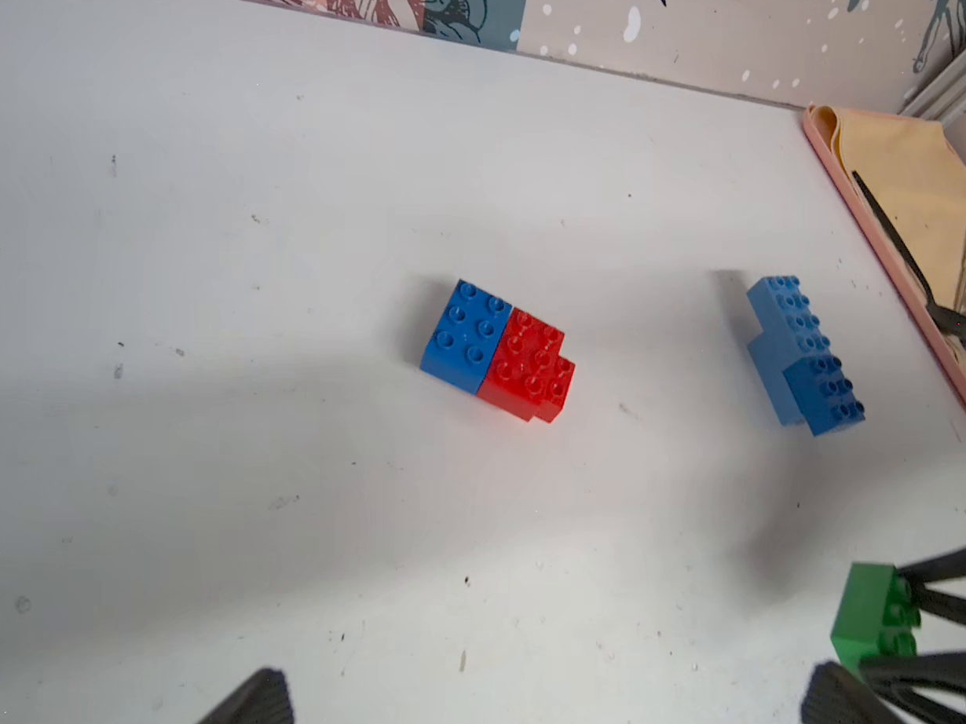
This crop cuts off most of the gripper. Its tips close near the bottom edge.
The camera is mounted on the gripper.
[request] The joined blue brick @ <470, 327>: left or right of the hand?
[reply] left
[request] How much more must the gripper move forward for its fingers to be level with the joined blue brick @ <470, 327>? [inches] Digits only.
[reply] 8.3
